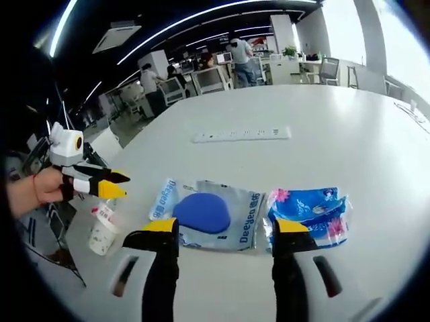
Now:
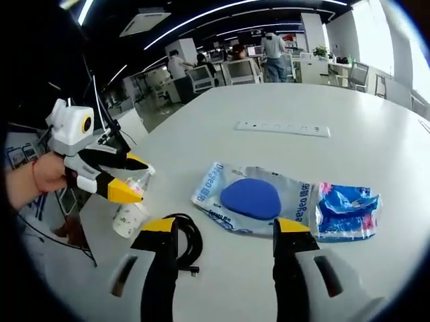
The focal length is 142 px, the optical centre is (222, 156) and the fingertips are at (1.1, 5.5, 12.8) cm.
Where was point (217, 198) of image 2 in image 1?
[170, 215]
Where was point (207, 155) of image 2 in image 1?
[164, 173]
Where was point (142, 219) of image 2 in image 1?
[111, 237]
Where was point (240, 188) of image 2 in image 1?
[191, 202]
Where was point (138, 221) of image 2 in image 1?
[107, 239]
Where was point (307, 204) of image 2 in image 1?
[255, 216]
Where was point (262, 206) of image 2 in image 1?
[211, 220]
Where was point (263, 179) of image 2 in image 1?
[212, 192]
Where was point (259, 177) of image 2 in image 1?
[208, 190]
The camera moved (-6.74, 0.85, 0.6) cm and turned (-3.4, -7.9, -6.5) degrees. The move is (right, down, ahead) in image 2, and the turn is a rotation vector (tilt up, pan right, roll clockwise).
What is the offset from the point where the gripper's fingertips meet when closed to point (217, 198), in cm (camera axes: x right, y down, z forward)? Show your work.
Match in image 1: (170, 215)
Lens distortion: too large to triangulate
Depth ≈ 26.1 cm
Right of the camera ≈ -0.9 cm
Down from the camera ≈ 8.1 cm
From the fingertips = (right, down, depth) − fingertips = (-0.9, 8.1, 26.1) − (1.1, 5.5, 12.8) = (-2.0, 2.6, 13.3) cm
Between the fingers? no
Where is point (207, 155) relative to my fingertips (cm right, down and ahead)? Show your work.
Match in image 1: (164, 173)
Lens distortion: too large to triangulate
Depth ≈ 38.2 cm
Right of the camera ≈ -4.0 cm
Down from the camera ≈ -0.1 cm
From the fingertips = (right, down, depth) − fingertips = (-4.0, -0.1, 38.2) − (1.1, 5.5, 12.8) = (-5.1, -5.6, 25.4) cm
Between the fingers? no
